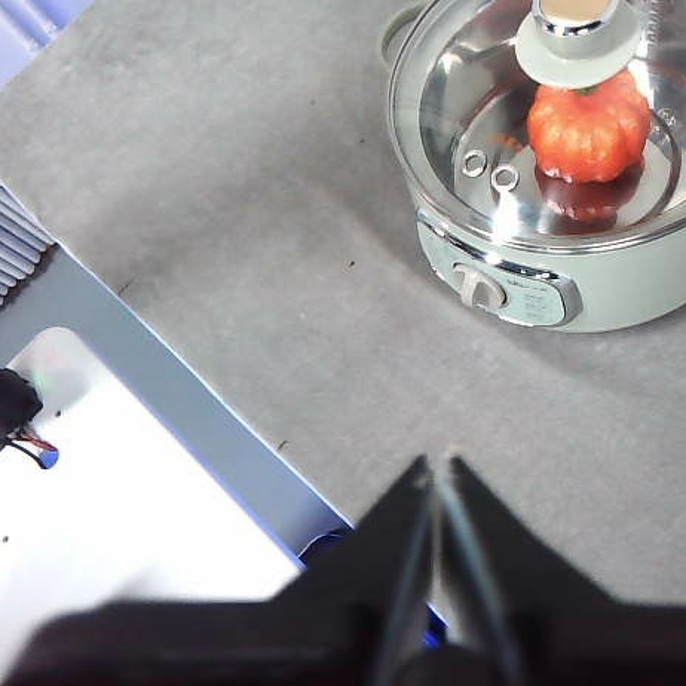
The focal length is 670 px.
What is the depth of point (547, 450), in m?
0.47
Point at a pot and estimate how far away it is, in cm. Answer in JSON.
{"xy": [563, 256], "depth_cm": 37.3}
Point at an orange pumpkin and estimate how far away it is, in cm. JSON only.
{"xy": [590, 132], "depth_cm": 43.5}
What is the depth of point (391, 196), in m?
0.57
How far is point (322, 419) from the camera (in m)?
0.51
